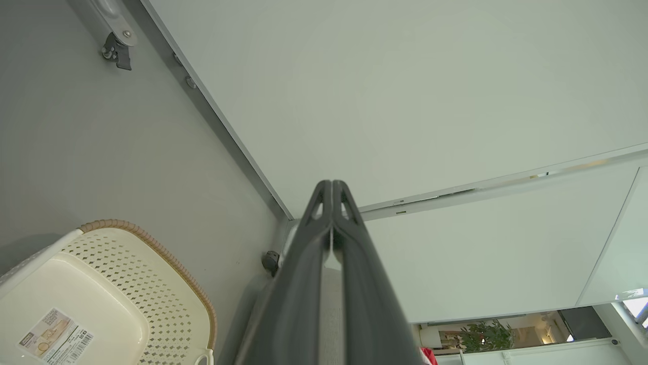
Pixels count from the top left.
Where along the depth axis is pixel (555, 337), counting from the camera (centimeters)? Format: JSON
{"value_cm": 352.7}
Is pixel (283, 182) nearer the camera than pixel (107, 152) is? Format: JSON
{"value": false}
How far does the camera sit from pixel (425, 158) (centimeters)? Format: JSON
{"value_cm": 75.3}
Let me know the depth of pixel (528, 76). Report lengths in centimeters. Format: JSON
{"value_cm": 57.8}
Does the camera see pixel (469, 242) at a greater distance than pixel (206, 349)? Format: JSON
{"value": true}
